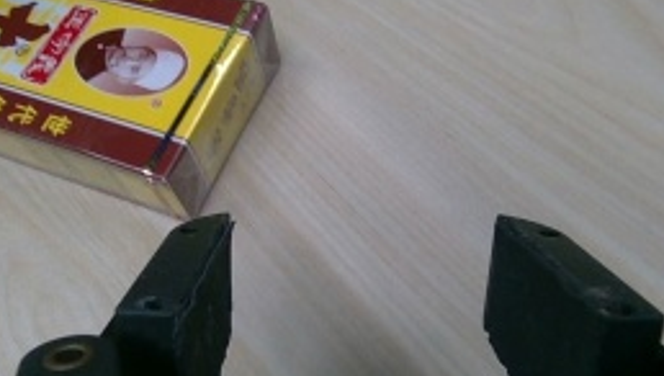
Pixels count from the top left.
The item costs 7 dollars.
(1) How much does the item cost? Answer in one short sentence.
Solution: The item costs 7 dollars.
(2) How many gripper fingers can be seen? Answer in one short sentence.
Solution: Two gripper fingers can be seen.
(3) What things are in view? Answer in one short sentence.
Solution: A yellow and dark red box, a light wood-grain surface and two black gripper fingers are in view.
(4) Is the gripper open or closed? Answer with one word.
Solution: Open
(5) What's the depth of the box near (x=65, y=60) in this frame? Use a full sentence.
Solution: Relative to the camera, the box near (x=65, y=60) sits at a depth of 151 millimetres.
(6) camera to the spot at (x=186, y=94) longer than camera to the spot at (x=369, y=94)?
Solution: No
